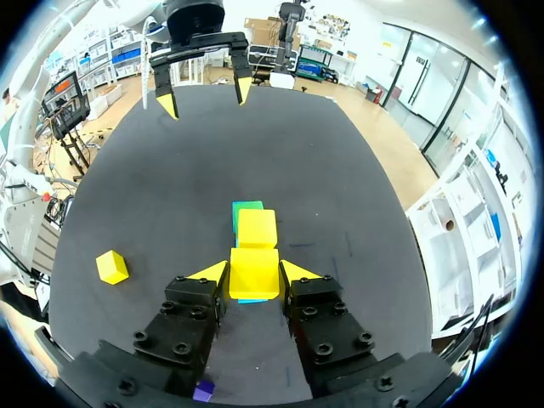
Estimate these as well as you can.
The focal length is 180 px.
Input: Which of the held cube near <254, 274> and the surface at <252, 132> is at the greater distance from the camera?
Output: surface at <252, 132>
